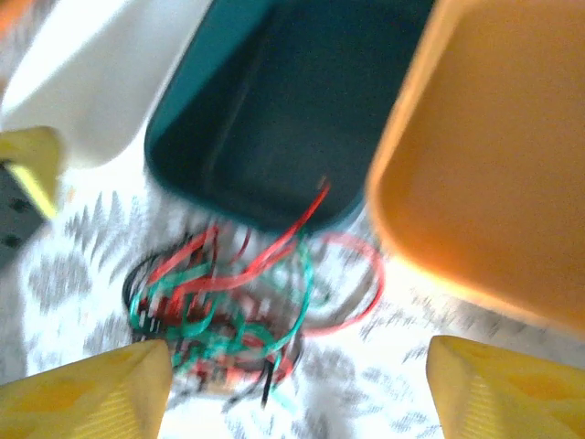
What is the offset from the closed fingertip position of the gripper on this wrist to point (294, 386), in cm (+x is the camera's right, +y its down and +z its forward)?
(-0.1, 7.9, 15.1)

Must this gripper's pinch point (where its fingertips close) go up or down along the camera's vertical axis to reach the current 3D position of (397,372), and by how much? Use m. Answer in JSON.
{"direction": "down", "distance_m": 0.063}

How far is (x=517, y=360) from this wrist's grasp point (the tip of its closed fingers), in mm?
50

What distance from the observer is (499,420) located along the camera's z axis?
0.206 feet

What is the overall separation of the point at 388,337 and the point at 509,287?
3.21 inches

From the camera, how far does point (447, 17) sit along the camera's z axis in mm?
213

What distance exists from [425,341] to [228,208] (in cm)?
17.4

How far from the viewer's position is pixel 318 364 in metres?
0.244

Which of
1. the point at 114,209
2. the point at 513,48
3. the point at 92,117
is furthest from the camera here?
the point at 92,117

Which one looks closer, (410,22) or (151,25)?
(410,22)

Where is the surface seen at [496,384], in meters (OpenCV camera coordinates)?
(0.037, 0.030, 0.065)

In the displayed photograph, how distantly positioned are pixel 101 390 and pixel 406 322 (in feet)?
0.671

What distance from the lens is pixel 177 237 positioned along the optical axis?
30.0 centimetres

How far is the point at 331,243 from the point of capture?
26.3 centimetres

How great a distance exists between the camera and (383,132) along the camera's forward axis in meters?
0.270

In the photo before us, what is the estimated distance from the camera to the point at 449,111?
25.5 cm

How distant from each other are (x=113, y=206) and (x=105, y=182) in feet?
0.093

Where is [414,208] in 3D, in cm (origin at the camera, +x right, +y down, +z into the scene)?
(8.2, -0.8, 24.6)

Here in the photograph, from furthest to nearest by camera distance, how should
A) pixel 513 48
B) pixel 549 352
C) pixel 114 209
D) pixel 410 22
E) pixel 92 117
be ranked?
pixel 92 117, pixel 114 209, pixel 410 22, pixel 513 48, pixel 549 352

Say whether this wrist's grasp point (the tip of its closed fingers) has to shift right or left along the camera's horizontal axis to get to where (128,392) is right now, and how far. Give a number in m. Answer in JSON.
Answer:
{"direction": "left", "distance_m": 0.035}

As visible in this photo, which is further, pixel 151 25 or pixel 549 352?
pixel 151 25

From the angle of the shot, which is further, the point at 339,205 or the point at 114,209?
the point at 114,209

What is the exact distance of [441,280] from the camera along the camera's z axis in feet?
0.586

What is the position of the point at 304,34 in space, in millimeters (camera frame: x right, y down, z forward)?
(9, -163, 313)

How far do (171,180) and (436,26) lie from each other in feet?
0.658

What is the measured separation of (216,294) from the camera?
0.259 metres

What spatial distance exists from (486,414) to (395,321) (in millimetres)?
176
